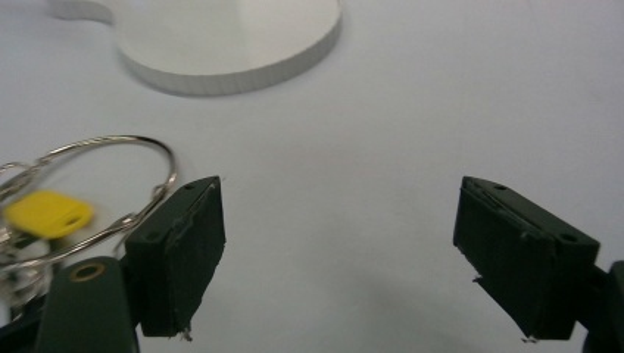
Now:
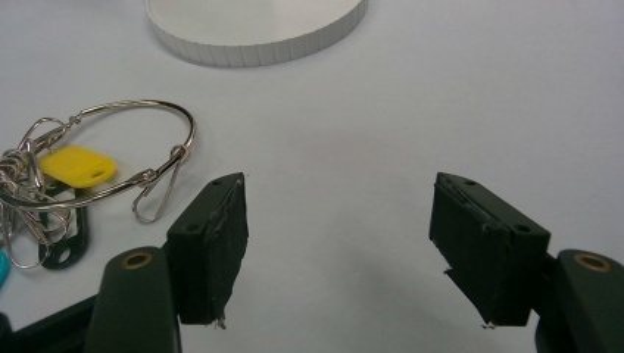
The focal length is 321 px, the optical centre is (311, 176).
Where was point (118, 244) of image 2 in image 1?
hidden
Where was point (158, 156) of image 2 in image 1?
[138, 198]
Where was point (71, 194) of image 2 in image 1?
[45, 248]
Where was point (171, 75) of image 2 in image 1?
[146, 108]
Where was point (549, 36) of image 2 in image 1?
[516, 51]
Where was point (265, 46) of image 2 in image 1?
[243, 73]
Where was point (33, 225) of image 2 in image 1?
[0, 287]
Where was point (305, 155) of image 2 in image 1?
[293, 184]
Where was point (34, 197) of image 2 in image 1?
[2, 254]
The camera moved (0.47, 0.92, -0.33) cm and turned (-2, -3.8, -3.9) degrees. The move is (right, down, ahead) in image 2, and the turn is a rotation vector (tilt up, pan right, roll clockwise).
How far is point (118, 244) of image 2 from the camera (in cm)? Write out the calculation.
Match in image 1: hidden, so can't triangulate
Depth ≈ 14.3 cm
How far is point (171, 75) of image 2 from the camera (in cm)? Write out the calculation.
Match in image 1: (146, 108)
Lens distortion: small
Without the rotation = (146, 108) rotated by (2, 3.8, 3.9) degrees = (176, 88)
Shift in y = 88 - 75 = 13 px
Pixels from centre = 88 - 176 = -88 px
Depth = (focal length × move down - pixels from centre × move ahead) / shift = (321 × 0.92 - (-88) × (-0.33)) / 13 = (295.32 - 29.04) / 13 = 266.28 / 13 = 20.5 cm
